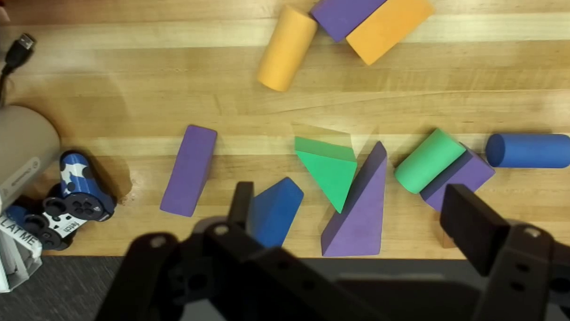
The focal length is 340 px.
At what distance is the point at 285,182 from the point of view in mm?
441

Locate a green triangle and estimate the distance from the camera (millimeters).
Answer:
(330, 170), 395 millimeters

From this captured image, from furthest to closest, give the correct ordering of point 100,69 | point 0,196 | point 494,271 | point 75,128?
point 75,128 > point 100,69 > point 0,196 > point 494,271

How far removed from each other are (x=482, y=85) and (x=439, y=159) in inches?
3.67

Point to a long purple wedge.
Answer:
(361, 220)

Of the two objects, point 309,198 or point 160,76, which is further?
point 309,198

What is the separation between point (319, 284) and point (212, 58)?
1.098 feet

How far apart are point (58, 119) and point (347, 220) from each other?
370mm

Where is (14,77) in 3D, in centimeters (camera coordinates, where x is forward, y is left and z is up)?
(39.1, 30.5, 9.4)

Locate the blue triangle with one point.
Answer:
[280, 207]

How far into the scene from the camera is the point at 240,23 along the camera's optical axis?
1.168ft

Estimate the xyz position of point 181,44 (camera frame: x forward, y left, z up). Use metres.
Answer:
(0.368, 0.110, 0.124)

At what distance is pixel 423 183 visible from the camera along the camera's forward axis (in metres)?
0.40

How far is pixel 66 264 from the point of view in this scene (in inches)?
77.58

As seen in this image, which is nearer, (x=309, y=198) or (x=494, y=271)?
(x=494, y=271)

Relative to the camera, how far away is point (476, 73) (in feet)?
1.22

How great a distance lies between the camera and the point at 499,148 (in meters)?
0.38

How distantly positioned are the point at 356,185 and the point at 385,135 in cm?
7.0

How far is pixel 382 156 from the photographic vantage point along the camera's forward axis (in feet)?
1.29

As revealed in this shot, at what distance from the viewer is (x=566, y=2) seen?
0.34 m
